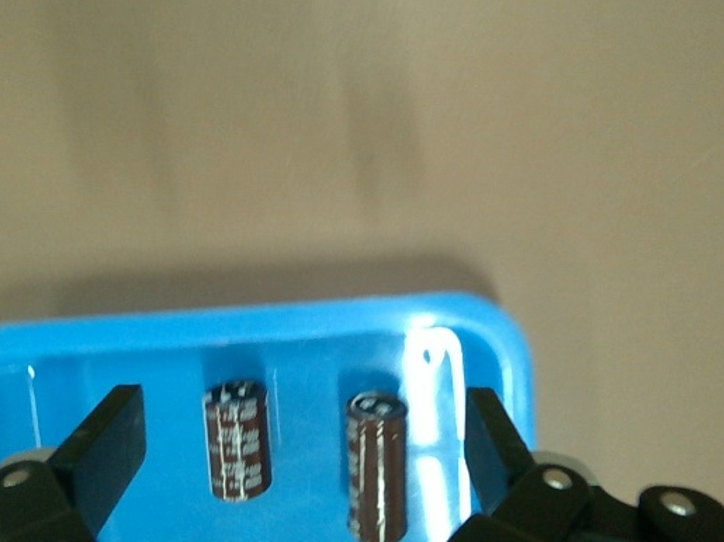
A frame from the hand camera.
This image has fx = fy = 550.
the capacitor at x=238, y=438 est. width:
2.8 centimeters
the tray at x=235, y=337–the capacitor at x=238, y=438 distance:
4.6 centimeters
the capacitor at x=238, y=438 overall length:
5.2 centimeters
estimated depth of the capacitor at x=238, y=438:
23.8 centimeters
